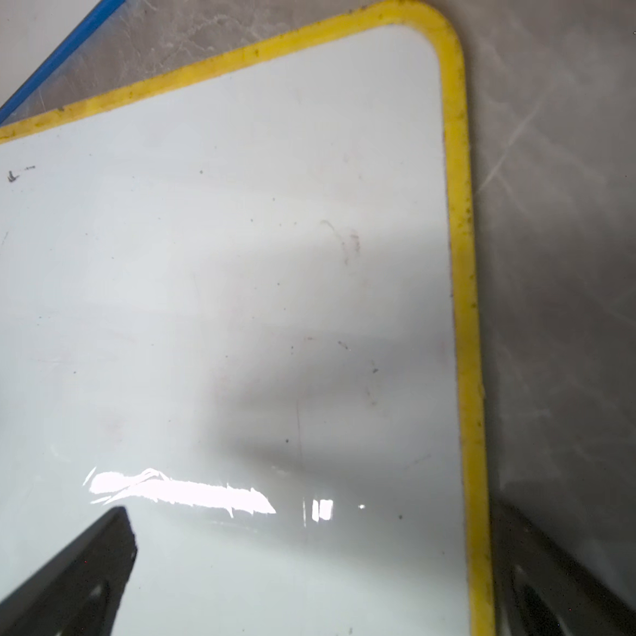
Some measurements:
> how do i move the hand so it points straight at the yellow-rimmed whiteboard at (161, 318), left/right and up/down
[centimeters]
Left by 5.6 cm; up by 2.9 cm.
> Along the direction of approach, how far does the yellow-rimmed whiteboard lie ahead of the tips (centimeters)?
Approx. 5.5 cm.
